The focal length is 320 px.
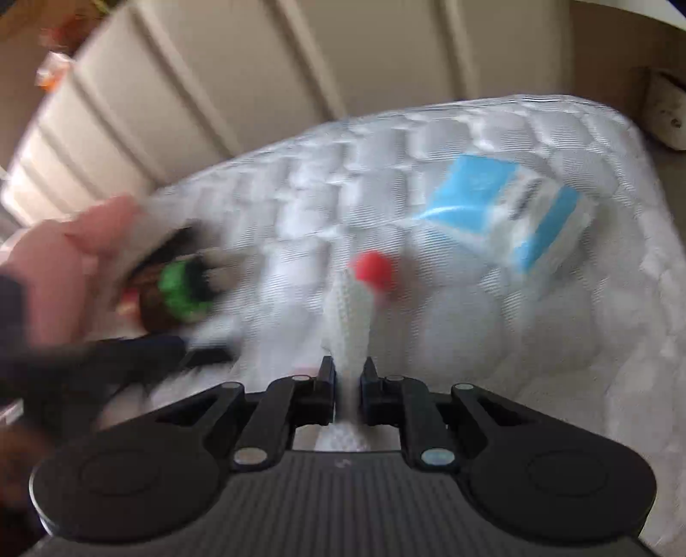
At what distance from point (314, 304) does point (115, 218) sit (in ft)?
1.47

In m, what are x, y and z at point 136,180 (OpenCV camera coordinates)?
(-0.412, -0.219, 0.497)

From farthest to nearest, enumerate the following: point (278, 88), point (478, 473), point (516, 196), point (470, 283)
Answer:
point (278, 88), point (470, 283), point (516, 196), point (478, 473)

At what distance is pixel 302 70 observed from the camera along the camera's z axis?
13.02 inches

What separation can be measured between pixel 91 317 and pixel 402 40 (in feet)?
1.92

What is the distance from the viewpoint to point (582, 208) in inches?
6.60

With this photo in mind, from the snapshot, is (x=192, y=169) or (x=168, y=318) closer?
(x=168, y=318)

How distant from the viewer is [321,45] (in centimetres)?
29.9

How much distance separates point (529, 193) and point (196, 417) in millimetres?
211

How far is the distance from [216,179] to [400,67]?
0.29 metres

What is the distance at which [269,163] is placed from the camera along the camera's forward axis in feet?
1.21

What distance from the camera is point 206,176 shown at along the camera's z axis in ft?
1.38

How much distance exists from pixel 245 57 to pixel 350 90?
14.8cm

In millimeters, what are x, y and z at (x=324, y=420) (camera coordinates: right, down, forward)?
(-7, 40, 93)

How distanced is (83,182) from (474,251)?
763 millimetres

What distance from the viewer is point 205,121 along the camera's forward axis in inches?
15.73

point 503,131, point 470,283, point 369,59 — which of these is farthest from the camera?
point 369,59

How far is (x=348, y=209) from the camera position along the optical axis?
0.29 m

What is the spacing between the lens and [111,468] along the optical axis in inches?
1.62

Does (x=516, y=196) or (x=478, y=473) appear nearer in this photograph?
(x=478, y=473)

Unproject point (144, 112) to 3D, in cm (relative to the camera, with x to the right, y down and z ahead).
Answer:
(-32.4, -28.7, 37.4)

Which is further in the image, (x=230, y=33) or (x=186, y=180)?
(x=186, y=180)

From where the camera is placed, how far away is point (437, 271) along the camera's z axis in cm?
22.9
